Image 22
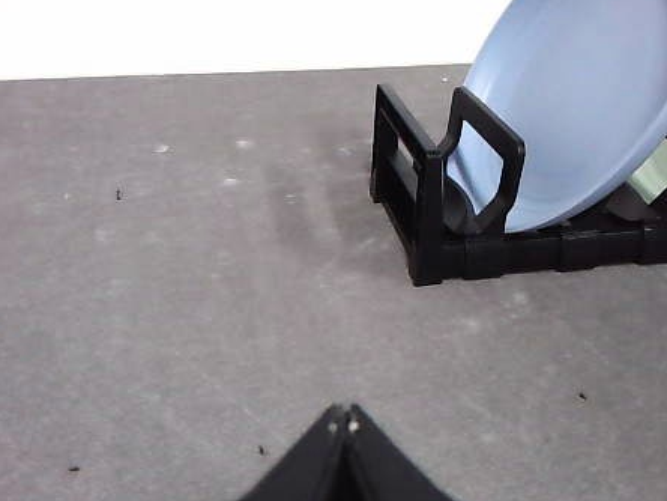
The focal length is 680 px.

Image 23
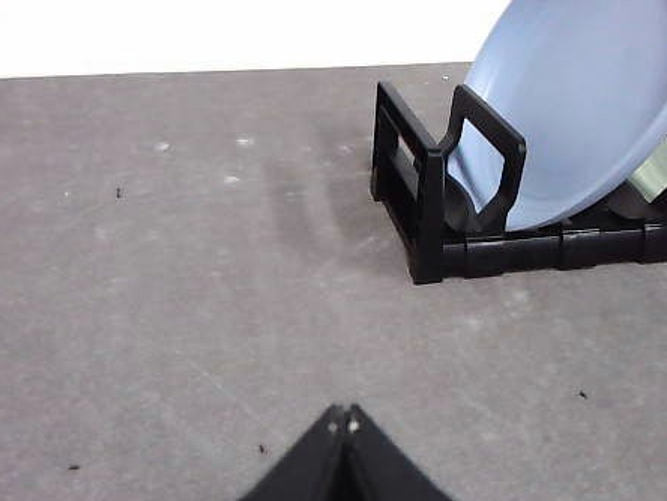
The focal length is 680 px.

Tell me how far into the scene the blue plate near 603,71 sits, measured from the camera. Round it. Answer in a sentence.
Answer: I'd say 40 cm.
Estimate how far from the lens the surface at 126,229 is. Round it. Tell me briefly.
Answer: 42 cm.
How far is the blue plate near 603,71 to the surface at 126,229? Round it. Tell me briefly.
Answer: Around 30 cm, point to point.
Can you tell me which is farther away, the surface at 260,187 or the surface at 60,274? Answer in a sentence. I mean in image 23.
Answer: The surface at 260,187 lies farther out.
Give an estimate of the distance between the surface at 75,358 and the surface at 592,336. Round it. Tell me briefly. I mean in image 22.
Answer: roughly 25 cm
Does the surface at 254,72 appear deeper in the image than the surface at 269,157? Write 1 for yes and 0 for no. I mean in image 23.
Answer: 1
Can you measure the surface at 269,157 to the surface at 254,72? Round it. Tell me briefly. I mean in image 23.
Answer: Estimated: 20 cm.
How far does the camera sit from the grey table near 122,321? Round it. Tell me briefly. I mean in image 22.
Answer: 34 cm from the camera.
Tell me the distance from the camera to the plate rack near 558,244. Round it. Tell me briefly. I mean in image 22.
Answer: Around 39 cm.
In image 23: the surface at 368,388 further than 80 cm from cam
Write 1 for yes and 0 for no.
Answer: 0
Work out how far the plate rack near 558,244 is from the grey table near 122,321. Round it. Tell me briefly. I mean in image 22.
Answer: roughly 24 cm
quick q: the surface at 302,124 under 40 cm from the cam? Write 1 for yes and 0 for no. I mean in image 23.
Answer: 0
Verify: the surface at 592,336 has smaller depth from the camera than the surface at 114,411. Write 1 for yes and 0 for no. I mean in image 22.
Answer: 0
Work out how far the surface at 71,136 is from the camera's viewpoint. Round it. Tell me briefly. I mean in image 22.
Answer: Approximately 55 cm.
